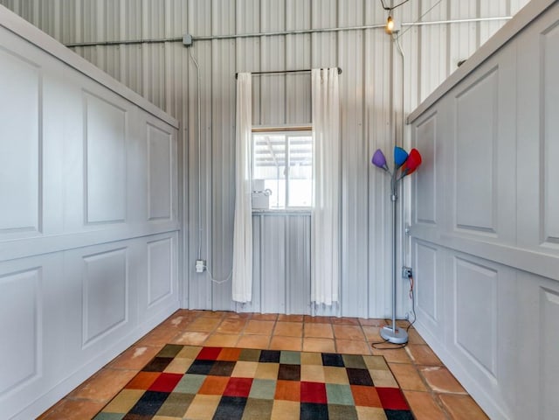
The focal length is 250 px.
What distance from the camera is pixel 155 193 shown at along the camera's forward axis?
2557mm

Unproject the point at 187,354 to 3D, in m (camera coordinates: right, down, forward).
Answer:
(-0.76, 1.19, 2.08)

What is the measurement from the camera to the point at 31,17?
124 inches

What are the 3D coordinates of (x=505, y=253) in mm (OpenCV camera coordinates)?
(1197, 229, 1338)

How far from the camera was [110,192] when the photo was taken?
196 centimetres

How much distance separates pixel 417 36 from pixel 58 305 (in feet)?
13.0

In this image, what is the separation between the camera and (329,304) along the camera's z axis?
2.72 metres

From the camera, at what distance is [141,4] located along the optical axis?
302 cm

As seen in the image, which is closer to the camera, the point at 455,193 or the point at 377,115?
the point at 455,193

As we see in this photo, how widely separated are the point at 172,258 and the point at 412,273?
8.62ft

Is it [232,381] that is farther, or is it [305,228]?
[305,228]

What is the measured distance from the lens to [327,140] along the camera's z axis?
272 cm

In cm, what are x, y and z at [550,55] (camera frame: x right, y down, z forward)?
(120, -68, 112)

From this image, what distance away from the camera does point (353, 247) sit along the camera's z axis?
9.17 feet

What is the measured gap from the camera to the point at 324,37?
281 cm

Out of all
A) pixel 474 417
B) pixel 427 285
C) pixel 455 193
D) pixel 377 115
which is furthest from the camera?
pixel 377 115

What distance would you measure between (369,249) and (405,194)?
2.34 feet

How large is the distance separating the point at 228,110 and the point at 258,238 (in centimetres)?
153

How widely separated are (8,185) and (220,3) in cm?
289

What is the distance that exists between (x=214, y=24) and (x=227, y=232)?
241 centimetres

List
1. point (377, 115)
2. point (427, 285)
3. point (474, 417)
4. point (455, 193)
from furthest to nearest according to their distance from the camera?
point (377, 115), point (427, 285), point (455, 193), point (474, 417)

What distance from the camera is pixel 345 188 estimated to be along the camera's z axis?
2787 mm

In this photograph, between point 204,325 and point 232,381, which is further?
point 204,325
